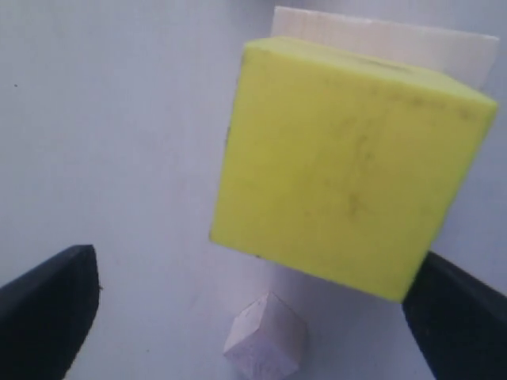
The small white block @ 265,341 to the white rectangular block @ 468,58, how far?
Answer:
About 19.8cm.
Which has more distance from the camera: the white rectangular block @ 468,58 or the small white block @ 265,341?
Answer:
Farther: the small white block
